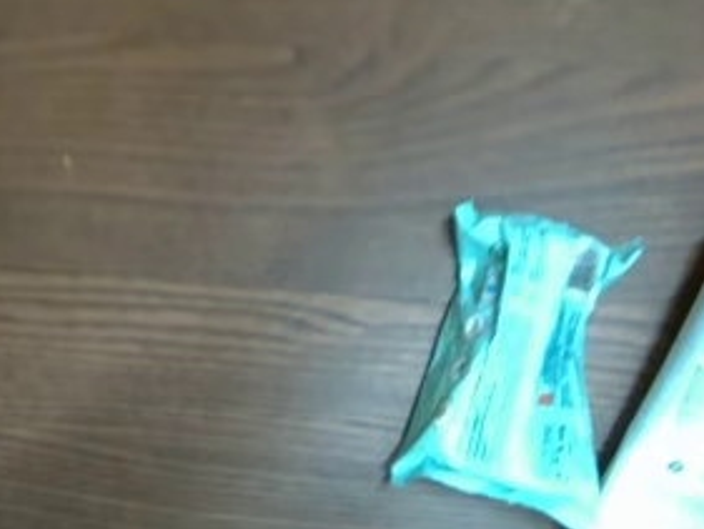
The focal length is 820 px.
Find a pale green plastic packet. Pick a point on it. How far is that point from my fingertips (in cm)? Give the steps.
Where the fingertips would meet: pixel (284, 517), depth ≈ 9.5 cm
Pale green plastic packet: pixel (497, 442), depth ≈ 32.0 cm
Forward = object depth - fingertip depth = 32.0 - 9.5 = 22.5 cm
Right of the fingertips ≈ 8.2 cm
Down from the fingertips ≈ 5.0 cm
Total distance = sqrt(forward^2 + right^2 + down^2) = sqrt(22.5^2 + 8.2^2 + 5.0^2) = 24.5 cm
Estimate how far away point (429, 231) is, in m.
0.373
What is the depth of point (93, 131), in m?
0.390
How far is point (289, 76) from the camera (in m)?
0.396
